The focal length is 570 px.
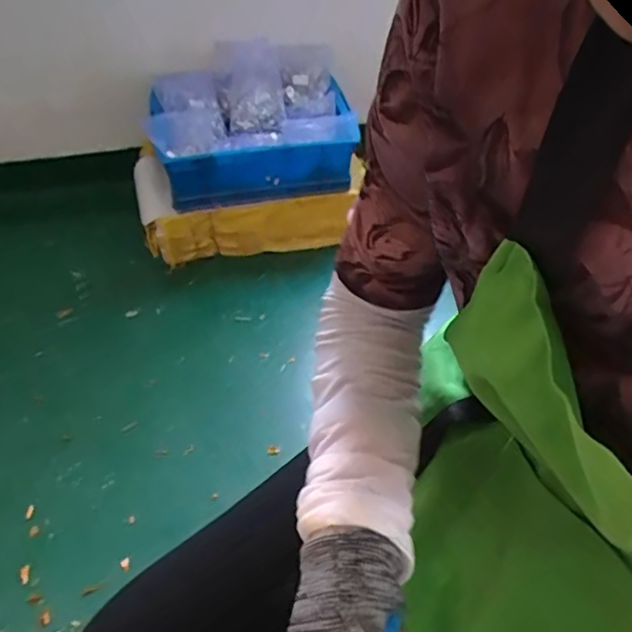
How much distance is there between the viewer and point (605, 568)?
1.250 feet

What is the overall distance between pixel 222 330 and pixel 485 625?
1.100 m

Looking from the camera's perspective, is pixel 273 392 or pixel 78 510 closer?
pixel 78 510

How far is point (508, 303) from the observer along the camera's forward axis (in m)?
0.300

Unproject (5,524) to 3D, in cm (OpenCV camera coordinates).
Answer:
(-59.6, 39.9, 109.0)

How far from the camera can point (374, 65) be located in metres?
1.698

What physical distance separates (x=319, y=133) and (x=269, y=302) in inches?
18.41

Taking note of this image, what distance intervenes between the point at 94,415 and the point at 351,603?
1100 millimetres

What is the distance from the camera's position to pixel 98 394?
49.38 inches

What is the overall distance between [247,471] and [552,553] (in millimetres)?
863

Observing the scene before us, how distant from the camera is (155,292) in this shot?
4.910ft

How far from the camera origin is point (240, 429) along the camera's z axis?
1.248m

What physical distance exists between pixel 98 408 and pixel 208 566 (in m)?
0.767

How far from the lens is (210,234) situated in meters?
1.566

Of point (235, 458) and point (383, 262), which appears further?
point (235, 458)

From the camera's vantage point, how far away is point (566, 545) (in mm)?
393

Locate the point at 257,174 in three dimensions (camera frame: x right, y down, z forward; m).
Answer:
(-0.155, -0.373, 1.500)

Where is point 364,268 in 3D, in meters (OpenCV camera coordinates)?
(0.035, -0.033, 0.401)

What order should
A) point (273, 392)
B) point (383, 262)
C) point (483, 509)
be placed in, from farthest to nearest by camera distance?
point (273, 392) → point (483, 509) → point (383, 262)

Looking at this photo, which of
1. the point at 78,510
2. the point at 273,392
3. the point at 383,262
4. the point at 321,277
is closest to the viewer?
the point at 383,262

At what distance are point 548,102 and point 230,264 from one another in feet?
4.673

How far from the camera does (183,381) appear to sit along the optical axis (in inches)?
52.63

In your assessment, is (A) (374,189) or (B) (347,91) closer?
(A) (374,189)
